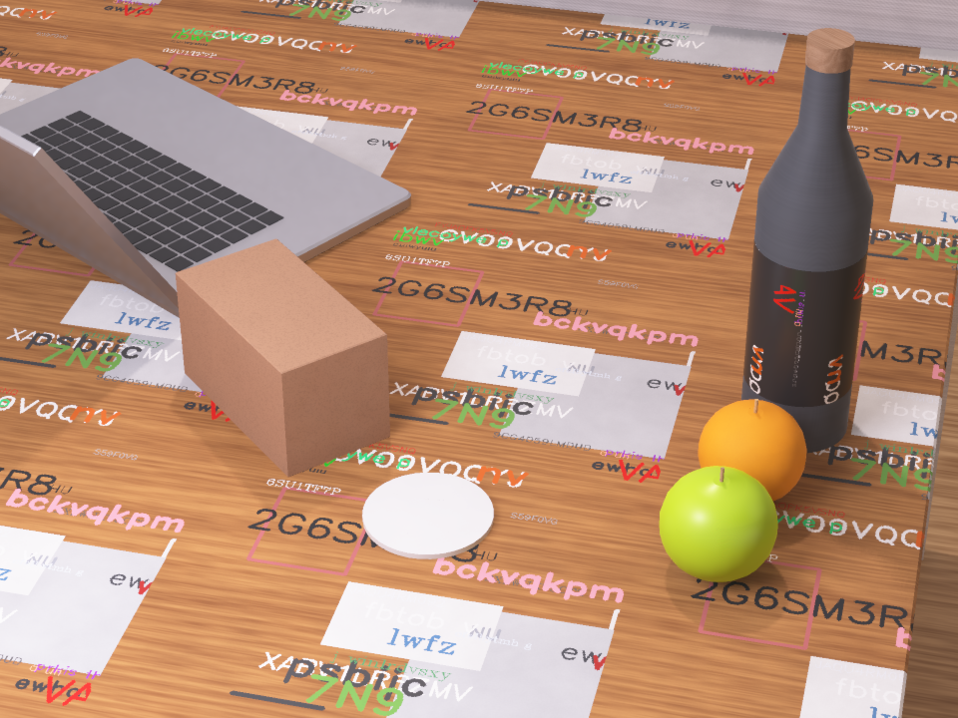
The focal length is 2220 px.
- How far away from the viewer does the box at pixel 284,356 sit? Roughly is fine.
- 1.5 m
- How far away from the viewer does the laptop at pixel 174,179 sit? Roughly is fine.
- 1.8 m
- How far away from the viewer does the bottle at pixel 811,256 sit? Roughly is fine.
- 1.5 m
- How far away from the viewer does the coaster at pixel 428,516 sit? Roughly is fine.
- 1.5 m
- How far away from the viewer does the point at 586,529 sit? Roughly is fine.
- 1.5 m
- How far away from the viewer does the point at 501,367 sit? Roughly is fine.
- 1.6 m
